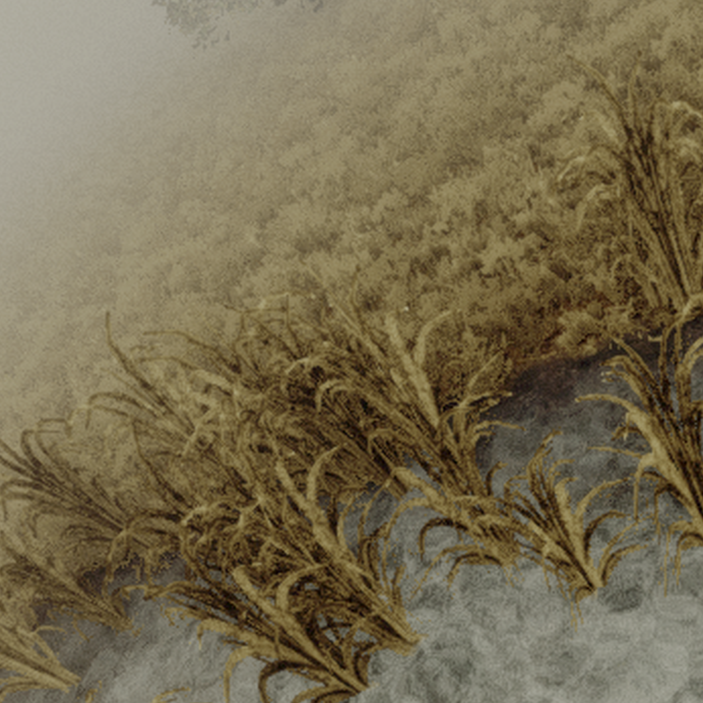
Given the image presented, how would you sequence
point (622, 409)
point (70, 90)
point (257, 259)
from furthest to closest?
1. point (70, 90)
2. point (257, 259)
3. point (622, 409)

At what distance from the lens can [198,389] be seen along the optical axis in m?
7.21

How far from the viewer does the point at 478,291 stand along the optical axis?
17.4 ft

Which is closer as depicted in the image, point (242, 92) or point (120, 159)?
point (242, 92)

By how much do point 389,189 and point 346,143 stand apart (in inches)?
63.8

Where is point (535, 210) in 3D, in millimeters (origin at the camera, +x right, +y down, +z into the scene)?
(1672, -1272, 6043)

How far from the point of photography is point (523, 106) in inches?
305

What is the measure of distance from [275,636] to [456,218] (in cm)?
449

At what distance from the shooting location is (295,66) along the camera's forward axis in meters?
14.0

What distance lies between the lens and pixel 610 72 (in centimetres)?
699

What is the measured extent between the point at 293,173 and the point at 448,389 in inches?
248

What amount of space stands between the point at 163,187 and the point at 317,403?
1219cm

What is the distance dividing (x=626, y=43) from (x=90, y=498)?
6959mm

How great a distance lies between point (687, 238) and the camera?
4.19 meters

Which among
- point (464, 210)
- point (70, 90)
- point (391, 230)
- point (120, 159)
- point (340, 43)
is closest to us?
point (464, 210)

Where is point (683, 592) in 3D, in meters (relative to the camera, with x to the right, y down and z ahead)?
(1.78, 1.30, 3.45)

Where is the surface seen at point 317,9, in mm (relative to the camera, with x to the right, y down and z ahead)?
(-931, -9329, 18371)

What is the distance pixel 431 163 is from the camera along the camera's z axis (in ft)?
23.7

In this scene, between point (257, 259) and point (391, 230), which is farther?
point (257, 259)

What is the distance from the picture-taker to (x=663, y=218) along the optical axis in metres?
4.19

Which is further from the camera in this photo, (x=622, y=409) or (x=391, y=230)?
(x=391, y=230)

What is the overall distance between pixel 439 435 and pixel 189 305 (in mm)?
5322

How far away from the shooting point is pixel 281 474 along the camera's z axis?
3571 mm
